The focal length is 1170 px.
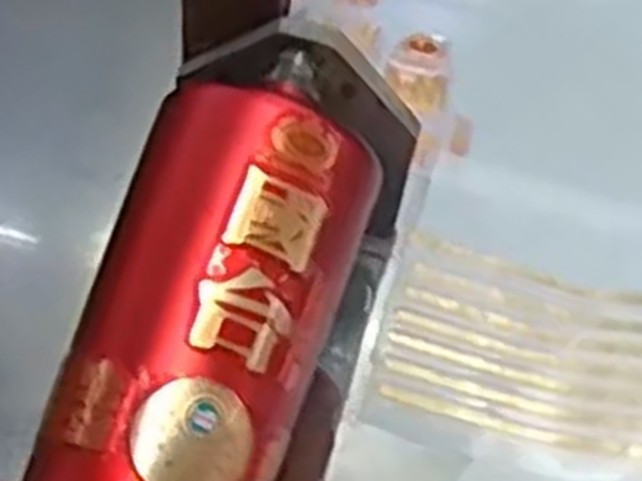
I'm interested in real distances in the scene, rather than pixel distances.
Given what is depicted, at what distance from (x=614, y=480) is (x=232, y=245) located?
202 millimetres

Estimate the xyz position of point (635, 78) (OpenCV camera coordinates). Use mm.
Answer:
(152, -79, 594)

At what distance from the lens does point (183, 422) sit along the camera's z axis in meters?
0.366

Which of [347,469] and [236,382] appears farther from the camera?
[347,469]

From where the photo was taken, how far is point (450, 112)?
23.05 inches

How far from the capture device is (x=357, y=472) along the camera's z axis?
47.8 centimetres

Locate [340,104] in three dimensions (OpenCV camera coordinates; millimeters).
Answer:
(7, -53, 454)

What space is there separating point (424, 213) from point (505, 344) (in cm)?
7.7

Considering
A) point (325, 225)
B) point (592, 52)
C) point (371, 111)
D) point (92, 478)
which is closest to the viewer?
point (92, 478)

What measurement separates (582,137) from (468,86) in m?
0.061

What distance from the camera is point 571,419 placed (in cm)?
50.0

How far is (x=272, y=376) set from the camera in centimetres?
38.1

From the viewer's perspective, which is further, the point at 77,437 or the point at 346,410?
the point at 346,410

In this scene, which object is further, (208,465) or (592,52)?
(592,52)

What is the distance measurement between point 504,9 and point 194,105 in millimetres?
253

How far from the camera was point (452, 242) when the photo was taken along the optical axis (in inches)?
21.80

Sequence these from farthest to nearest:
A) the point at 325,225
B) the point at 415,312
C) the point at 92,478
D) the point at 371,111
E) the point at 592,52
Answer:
the point at 592,52, the point at 415,312, the point at 371,111, the point at 325,225, the point at 92,478

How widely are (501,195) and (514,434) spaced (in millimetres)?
124

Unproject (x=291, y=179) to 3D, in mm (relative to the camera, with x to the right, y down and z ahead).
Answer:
(-10, -20, 389)

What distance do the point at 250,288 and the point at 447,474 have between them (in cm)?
15.1

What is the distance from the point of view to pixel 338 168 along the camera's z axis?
0.397 metres

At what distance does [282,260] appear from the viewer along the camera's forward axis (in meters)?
0.385

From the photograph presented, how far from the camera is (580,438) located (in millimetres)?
496
